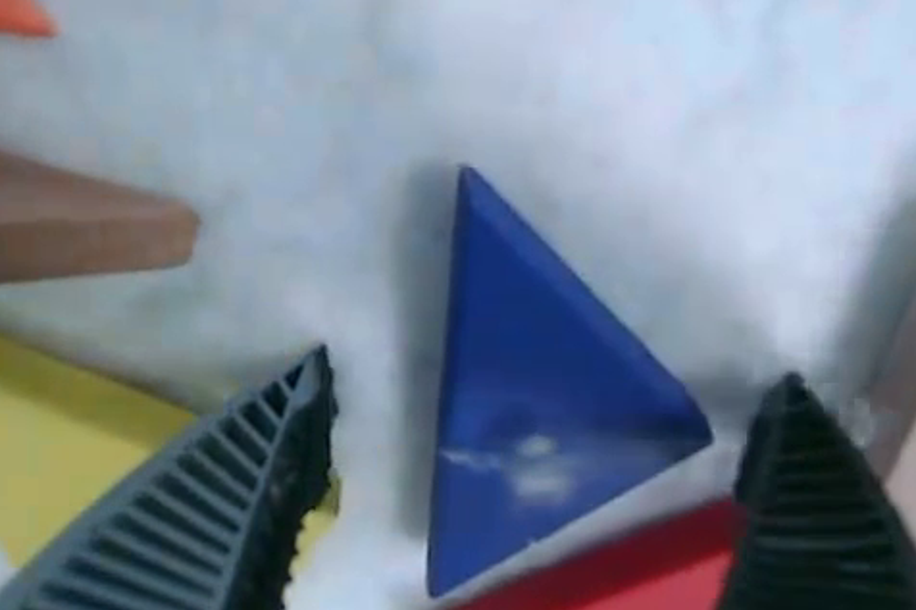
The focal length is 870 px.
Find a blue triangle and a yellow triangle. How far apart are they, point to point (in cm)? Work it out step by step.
Blue triangle: at (559, 416), depth ≈ 10.5 cm
Yellow triangle: at (27, 435), depth ≈ 10.9 cm
Offset in the image plane ≈ 6.6 cm
Depth offset = 10.9 − 10.5 = 0.4 cm
Distance = √(offset in the image plane² + depth offset²) = √(6.6² + 0.4²) = 6.6 cm
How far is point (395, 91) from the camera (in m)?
0.093
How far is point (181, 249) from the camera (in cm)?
10.1
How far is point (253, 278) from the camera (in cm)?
10.6
